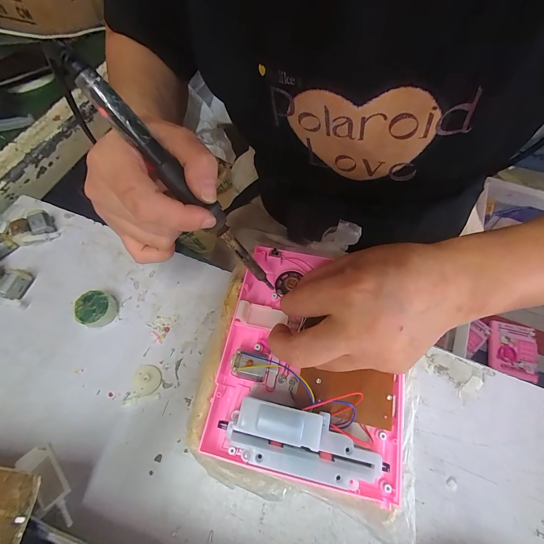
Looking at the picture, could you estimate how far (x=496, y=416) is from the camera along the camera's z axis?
228mm

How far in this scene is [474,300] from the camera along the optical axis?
177mm

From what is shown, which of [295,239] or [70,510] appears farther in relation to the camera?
[295,239]

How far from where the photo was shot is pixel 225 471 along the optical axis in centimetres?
19.2

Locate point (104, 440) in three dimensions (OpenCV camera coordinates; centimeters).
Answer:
(-13.3, 13.4, 22.3)

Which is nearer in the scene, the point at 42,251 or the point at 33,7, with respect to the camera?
the point at 42,251

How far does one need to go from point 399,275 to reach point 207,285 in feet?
0.600

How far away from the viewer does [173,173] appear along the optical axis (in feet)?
0.600

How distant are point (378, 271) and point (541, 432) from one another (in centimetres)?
20.8

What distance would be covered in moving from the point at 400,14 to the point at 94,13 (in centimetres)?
59.3

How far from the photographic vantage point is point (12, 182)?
0.337 meters

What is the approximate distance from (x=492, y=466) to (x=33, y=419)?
1.203 feet

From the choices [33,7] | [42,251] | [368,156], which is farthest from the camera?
[33,7]

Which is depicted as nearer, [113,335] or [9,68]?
[113,335]

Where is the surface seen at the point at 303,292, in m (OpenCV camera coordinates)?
(0.021, 0.013, 0.184)

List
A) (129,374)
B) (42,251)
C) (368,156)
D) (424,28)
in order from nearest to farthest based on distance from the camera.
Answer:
(424,28) → (368,156) → (129,374) → (42,251)

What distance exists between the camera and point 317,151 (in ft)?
0.775

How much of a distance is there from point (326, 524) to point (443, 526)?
0.082 metres

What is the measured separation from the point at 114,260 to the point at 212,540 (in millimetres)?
256

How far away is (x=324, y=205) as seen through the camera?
1.057 feet

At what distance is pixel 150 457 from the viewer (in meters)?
0.219

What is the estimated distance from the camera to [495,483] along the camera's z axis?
208mm

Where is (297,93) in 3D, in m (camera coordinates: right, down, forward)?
(0.017, -0.121, 0.191)
